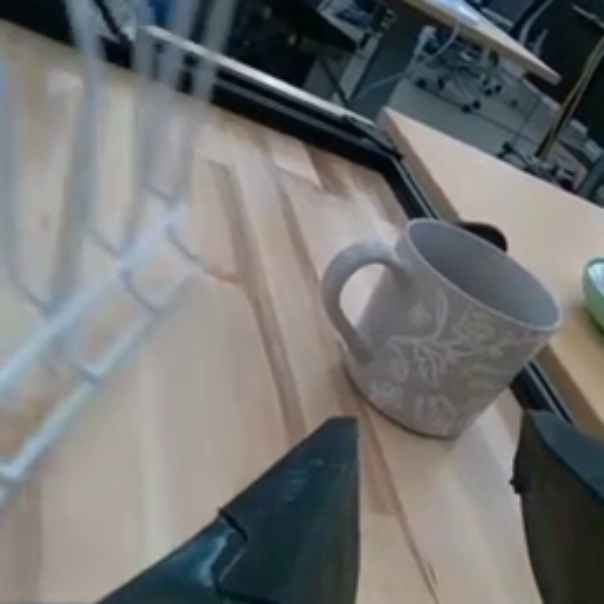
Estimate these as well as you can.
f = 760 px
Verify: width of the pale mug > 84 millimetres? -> yes
